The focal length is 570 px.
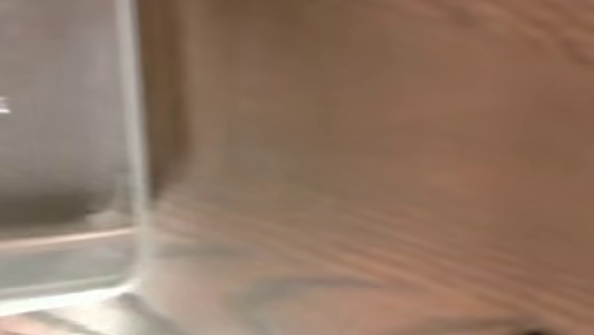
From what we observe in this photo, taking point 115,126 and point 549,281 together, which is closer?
point 115,126

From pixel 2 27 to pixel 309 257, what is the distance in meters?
0.243

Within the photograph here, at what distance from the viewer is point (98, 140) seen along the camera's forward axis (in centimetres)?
34.9

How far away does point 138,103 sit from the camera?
35.1cm

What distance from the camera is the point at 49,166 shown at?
344 mm

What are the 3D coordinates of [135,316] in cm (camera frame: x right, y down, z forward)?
(-10.6, 9.7, 36.2)

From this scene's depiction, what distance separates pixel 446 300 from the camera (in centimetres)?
40.1

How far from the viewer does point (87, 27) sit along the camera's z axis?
342 millimetres

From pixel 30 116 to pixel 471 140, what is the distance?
0.948ft

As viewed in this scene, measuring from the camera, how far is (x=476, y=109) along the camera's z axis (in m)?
0.392

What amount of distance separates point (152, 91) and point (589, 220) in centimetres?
31.7

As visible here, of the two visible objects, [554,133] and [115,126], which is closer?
[115,126]

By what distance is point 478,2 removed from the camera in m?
0.386

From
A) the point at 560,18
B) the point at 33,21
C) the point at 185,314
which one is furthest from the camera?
the point at 560,18

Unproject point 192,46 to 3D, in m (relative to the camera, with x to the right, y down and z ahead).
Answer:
(-0.067, -0.077, 0.354)

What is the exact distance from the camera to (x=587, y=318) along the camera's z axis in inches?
16.63

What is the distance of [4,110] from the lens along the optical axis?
33.6 centimetres

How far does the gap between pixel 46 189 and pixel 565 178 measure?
351mm

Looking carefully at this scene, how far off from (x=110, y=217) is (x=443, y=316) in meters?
0.236

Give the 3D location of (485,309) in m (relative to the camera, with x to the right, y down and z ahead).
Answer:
(0.130, 0.099, 0.407)

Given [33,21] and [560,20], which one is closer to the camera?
[33,21]

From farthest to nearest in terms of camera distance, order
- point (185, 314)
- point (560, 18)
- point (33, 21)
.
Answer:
point (560, 18)
point (185, 314)
point (33, 21)

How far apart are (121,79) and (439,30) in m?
0.211
